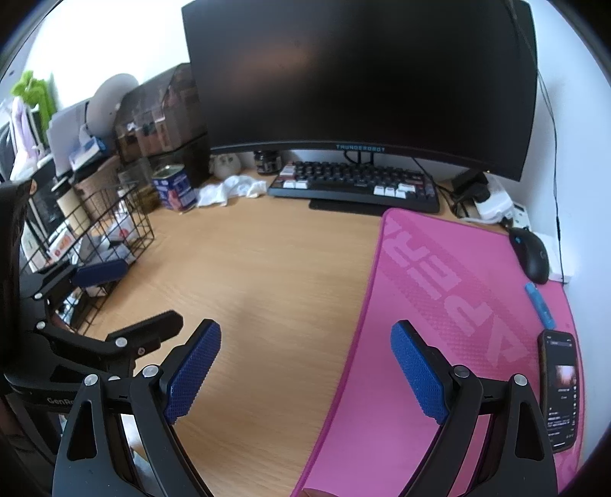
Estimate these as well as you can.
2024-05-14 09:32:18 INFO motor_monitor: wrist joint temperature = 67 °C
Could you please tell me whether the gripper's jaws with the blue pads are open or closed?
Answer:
The jaws with the blue pads are open, with a clear gap between them.
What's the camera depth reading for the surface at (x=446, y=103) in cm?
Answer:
22.2
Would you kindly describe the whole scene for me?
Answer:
This is a wooden desk with a large dark monitor, a black keyboard with some white keys, and a pink mat holding a black mouse and a phone. On the left there is a black wire basket filled with assorted items, with a can and a crumpled white tissue or cloth nearby. Black gripper parts with blue pads reach in from the bottom and left of the view.
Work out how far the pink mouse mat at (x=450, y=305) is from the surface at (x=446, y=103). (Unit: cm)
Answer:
26.1
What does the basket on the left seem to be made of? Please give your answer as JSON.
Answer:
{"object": "basket", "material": "black metal wire"}
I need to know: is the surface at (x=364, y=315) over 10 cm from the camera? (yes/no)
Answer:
yes
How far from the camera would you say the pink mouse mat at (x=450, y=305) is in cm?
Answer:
22.3
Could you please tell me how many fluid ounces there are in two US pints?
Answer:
There are 32 US fluid ounces in two US pints.
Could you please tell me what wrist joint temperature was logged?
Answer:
67 °C
